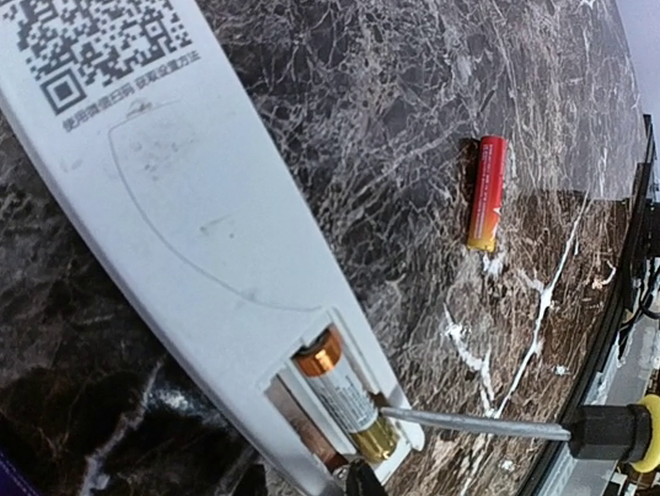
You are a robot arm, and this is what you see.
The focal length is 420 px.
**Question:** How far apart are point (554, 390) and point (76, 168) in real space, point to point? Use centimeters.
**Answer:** 28.6

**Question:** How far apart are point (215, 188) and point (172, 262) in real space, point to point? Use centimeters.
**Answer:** 1.4

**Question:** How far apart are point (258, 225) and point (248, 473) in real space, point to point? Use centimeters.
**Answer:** 5.4

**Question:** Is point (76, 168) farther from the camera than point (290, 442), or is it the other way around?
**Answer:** point (290, 442)

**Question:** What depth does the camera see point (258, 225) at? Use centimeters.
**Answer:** 7.2

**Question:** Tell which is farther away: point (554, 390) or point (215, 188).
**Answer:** point (554, 390)

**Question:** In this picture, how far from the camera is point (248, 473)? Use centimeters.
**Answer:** 8.2

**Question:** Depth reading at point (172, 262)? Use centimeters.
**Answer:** 6.2

